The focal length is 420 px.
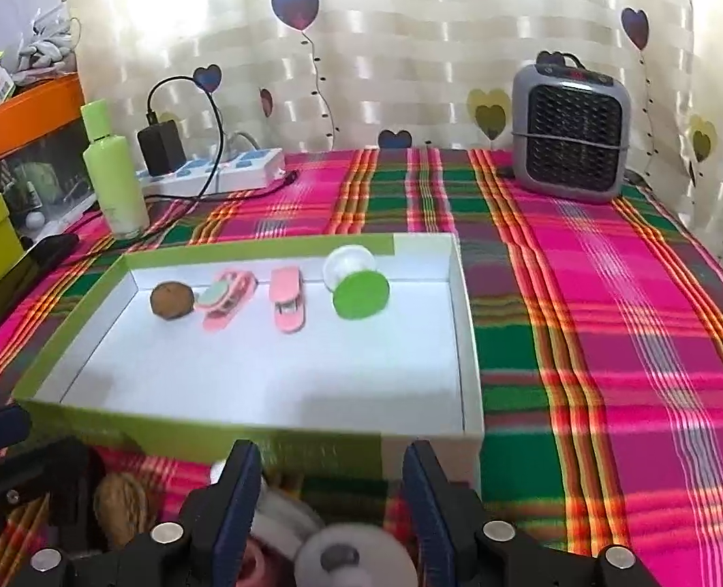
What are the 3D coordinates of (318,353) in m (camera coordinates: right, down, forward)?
(-0.024, 0.033, 0.228)

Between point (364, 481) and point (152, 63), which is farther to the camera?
point (152, 63)

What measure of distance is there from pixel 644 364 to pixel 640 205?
0.861 ft

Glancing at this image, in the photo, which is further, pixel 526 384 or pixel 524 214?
pixel 524 214

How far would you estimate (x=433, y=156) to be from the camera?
1.626 ft

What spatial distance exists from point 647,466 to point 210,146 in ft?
2.169

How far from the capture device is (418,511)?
0.302 feet

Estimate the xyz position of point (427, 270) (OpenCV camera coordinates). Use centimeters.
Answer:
(4.3, -1.5, 26.9)

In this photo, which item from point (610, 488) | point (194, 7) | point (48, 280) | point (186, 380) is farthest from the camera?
point (194, 7)

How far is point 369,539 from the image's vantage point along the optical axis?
125 mm

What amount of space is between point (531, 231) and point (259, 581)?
12.35 inches

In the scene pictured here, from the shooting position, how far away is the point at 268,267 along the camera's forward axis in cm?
27.9

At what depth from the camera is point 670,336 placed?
0.709 feet

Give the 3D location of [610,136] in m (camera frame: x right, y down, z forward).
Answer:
(0.234, -0.154, 0.325)

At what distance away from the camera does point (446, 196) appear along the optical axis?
1.287 feet

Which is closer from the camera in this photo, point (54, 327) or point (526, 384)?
point (526, 384)

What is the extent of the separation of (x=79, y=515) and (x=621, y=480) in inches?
9.45

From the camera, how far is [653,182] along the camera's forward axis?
503 millimetres

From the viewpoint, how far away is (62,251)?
0.373 metres

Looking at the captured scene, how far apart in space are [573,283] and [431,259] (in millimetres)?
103

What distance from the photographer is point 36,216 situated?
50.5cm

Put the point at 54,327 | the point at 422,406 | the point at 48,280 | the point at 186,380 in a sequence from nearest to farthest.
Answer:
the point at 422,406, the point at 186,380, the point at 54,327, the point at 48,280

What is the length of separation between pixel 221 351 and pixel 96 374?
0.089 meters
